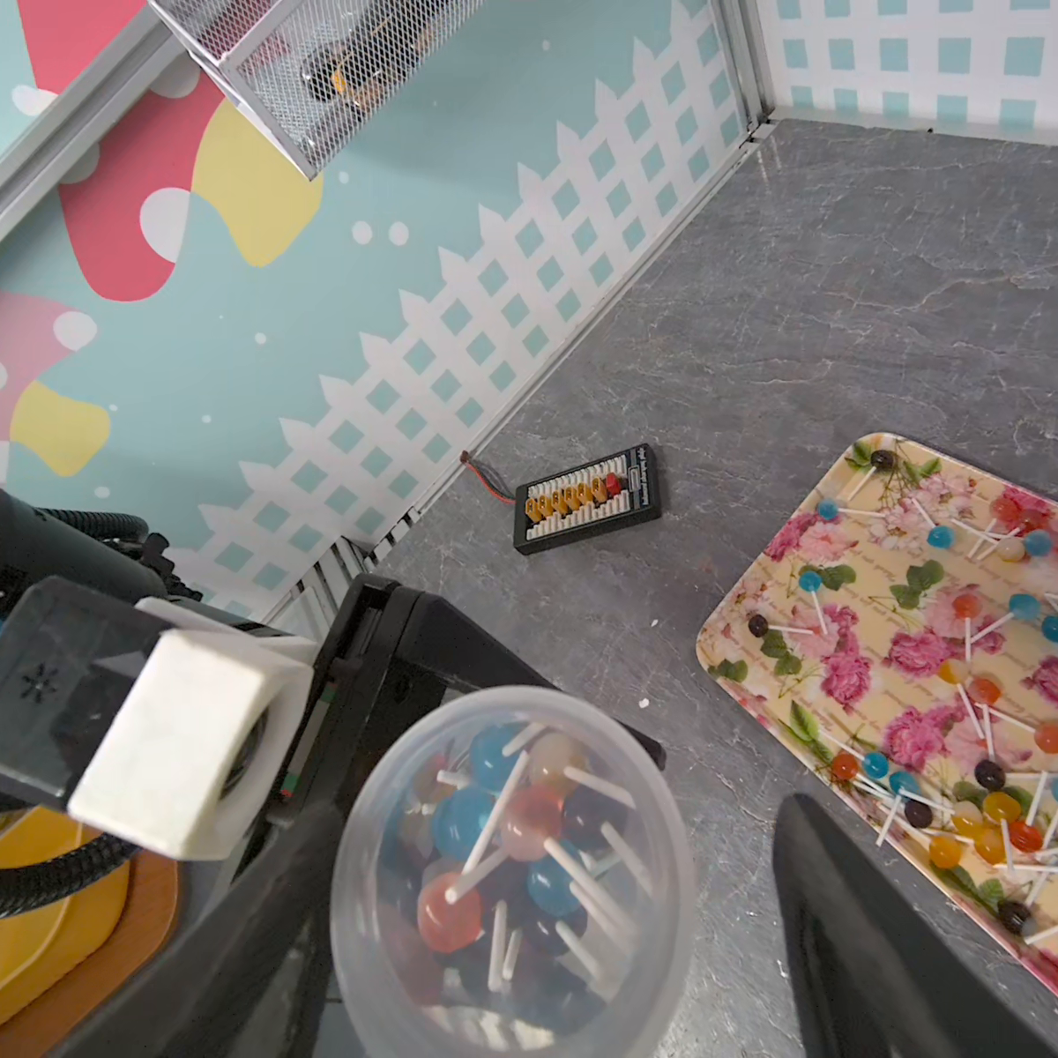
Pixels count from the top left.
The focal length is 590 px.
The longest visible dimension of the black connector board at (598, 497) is 16.0 cm.
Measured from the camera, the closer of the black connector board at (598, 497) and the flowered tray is the flowered tray.
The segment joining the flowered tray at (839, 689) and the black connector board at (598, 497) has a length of 27.4 cm.
